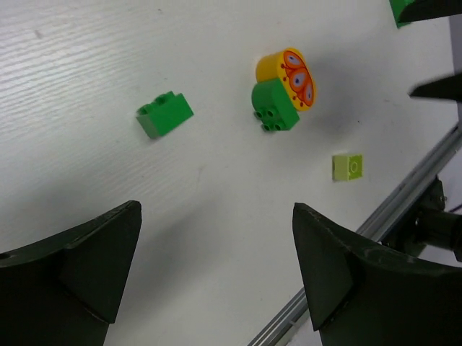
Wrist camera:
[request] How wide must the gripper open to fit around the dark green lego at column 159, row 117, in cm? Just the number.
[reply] 3.9
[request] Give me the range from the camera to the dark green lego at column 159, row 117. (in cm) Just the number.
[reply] 20.5
